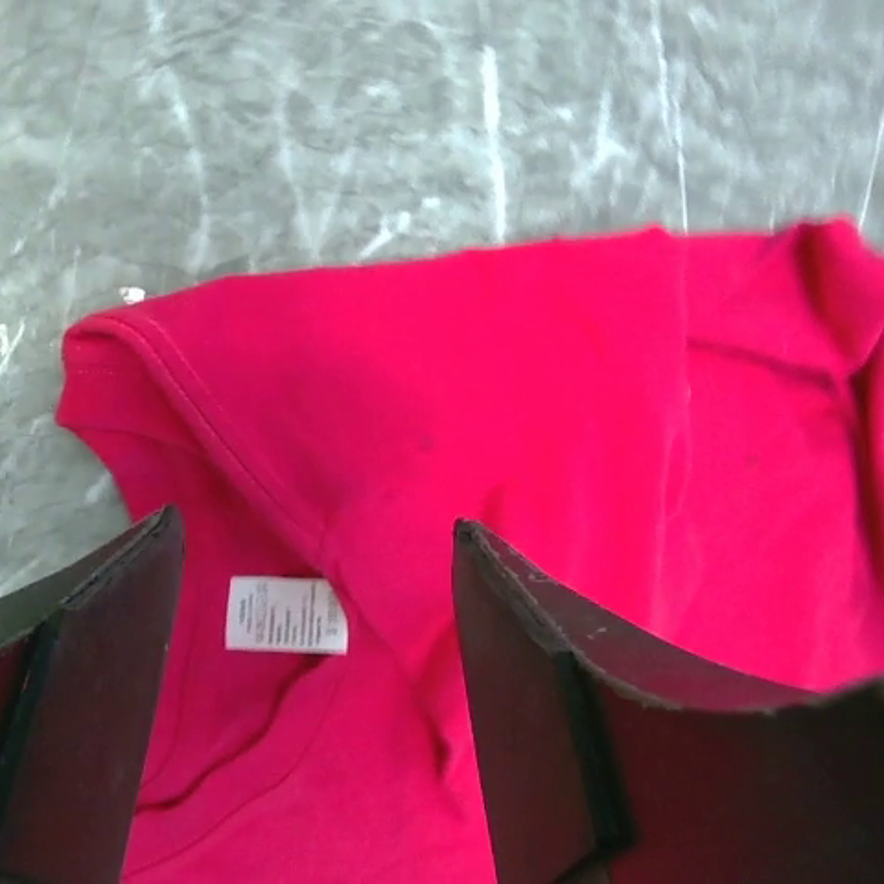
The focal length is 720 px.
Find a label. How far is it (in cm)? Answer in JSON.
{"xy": [293, 616], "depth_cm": 25.6}
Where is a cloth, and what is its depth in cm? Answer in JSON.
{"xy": [608, 400], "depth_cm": 27.9}
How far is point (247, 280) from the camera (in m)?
0.24
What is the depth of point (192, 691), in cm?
24.0
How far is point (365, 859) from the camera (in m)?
0.28
